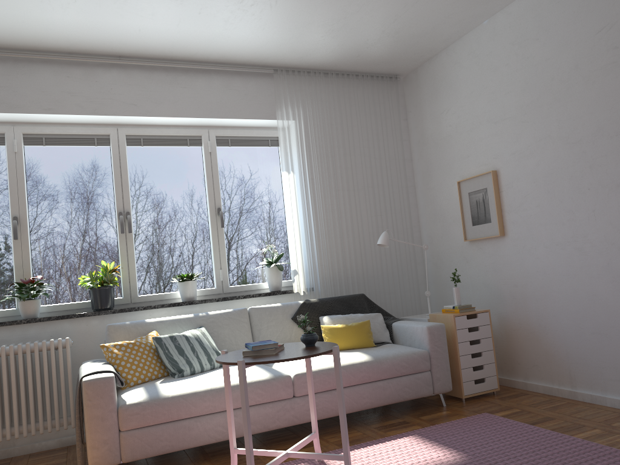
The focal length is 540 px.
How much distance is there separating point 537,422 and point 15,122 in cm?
429

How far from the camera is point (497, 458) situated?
273cm

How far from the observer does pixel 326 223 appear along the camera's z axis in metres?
4.77

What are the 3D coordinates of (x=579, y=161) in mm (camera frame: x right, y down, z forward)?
(1792, -535, 3566)

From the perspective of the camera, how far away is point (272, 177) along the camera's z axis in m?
4.98

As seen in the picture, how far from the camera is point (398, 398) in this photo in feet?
12.1

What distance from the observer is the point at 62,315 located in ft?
13.0

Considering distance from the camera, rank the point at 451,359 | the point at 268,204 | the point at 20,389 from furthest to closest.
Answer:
the point at 268,204 → the point at 451,359 → the point at 20,389

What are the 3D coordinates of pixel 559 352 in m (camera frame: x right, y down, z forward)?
(1.78, 0.79, 3.82)

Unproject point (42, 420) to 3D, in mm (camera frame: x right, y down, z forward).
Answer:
(-1809, 1209, 3632)

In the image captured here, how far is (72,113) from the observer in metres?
4.11

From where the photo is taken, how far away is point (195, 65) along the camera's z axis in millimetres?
4452

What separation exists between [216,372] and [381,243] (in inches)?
68.9

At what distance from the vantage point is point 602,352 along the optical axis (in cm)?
351

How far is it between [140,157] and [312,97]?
5.26 ft

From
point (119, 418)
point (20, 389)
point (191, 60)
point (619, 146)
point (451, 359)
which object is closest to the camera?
point (119, 418)

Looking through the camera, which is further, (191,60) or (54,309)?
(191,60)

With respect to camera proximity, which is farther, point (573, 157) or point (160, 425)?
point (573, 157)

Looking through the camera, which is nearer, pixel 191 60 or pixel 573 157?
pixel 573 157

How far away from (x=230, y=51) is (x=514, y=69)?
2.21 metres

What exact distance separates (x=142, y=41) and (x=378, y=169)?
7.60 ft

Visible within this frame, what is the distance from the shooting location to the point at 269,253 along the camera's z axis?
489 cm

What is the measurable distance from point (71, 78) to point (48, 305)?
69.1 inches
